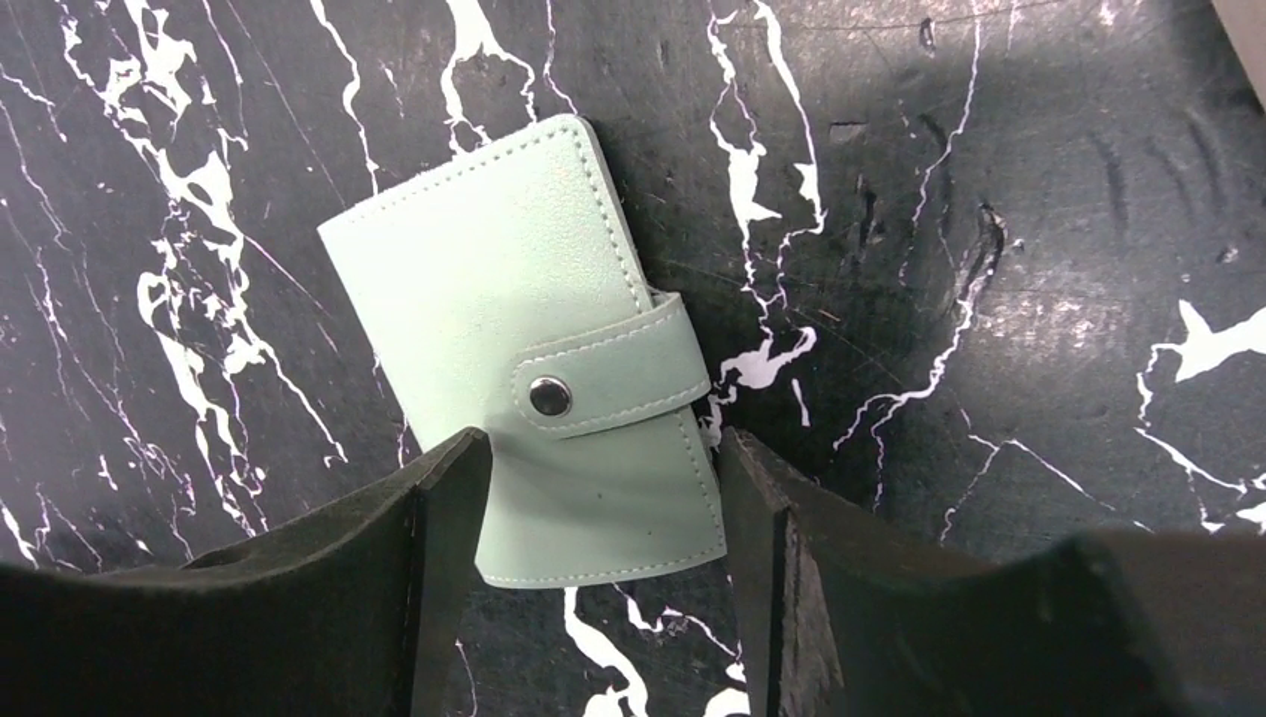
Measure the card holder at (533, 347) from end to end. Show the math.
Real size ~ 10.5 cm
Opposite edges: (450, 163), (647, 576)
Size in pixels = sqrt((647 - 450)**2 + (576 - 163)**2) = 458 px
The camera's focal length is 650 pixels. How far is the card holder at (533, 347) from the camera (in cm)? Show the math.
Distance from the camera = focal length * real size / size in pixels = 650 * 10.5 / 458 = 14.9 cm
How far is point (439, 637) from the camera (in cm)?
10.7
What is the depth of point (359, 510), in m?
0.093
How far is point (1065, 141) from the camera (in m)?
0.109
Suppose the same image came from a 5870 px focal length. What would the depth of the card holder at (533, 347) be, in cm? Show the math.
Distance from the camera = focal length * real size / size in pixels = 5870 * 10.5 / 458 = 134.6 cm
